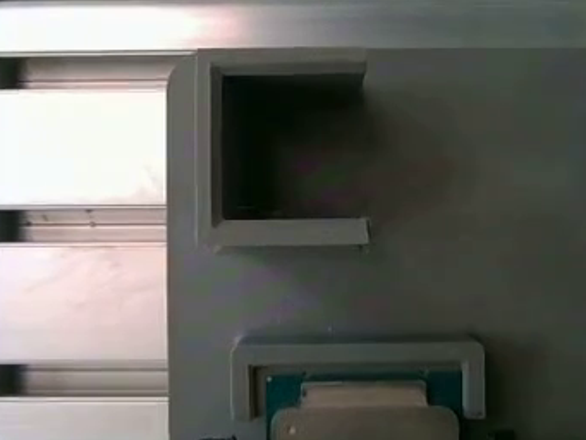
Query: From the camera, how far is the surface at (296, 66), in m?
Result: 0.134 metres
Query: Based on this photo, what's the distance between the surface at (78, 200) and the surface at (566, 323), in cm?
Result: 12.7 centimetres
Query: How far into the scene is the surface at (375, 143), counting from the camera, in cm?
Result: 16.9 centimetres
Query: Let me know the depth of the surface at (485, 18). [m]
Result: 0.174 metres
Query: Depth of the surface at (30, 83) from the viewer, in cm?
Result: 18.3 centimetres
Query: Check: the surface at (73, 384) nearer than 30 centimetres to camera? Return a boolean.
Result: true
